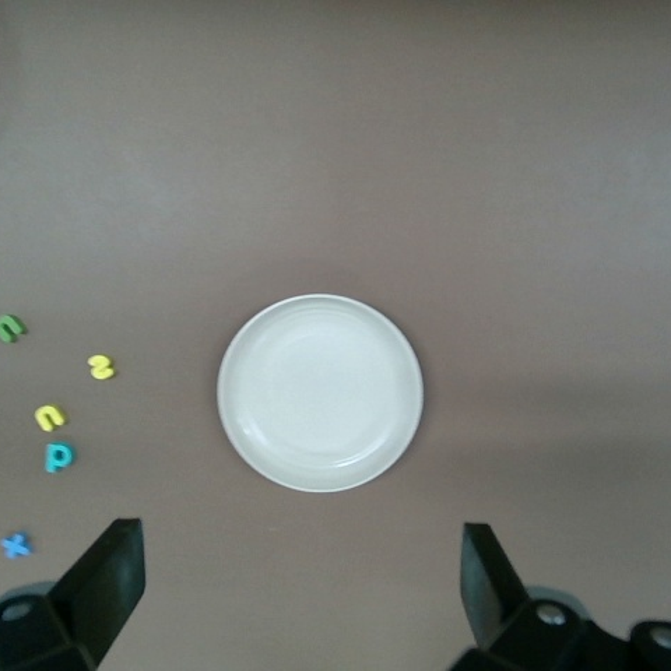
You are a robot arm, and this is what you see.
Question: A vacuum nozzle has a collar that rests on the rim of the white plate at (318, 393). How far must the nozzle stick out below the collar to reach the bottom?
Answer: about 0.6 inches

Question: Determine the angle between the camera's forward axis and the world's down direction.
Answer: about 8 degrees

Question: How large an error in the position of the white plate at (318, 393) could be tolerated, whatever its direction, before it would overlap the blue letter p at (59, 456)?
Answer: about 6.6 inches

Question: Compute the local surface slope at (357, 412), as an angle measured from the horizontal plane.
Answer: about 2 degrees

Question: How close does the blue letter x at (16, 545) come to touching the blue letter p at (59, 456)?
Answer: about 3.2 inches

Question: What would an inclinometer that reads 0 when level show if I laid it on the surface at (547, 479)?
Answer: about 0 degrees

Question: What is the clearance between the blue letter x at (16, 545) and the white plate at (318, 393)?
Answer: about 10.1 inches

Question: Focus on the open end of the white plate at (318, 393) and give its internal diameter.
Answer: about 7.2 inches

